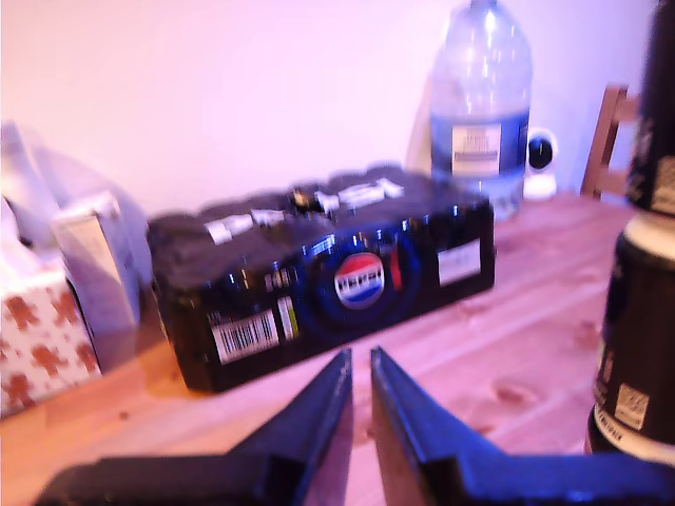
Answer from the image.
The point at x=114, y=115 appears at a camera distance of 59.6 cm.
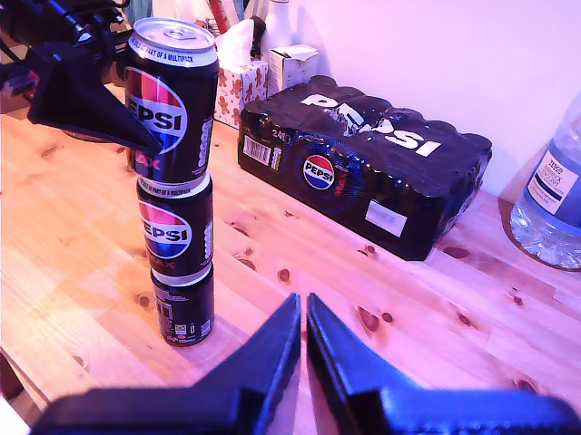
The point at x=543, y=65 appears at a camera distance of 64.0 cm.
